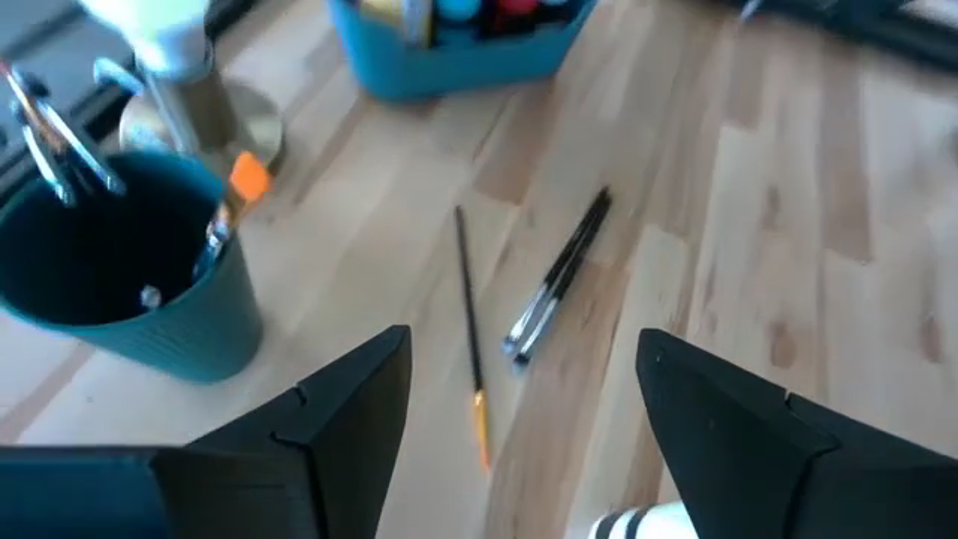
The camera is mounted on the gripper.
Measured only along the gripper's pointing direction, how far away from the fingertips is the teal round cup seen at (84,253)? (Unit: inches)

3.8

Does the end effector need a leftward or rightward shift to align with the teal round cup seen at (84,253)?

left

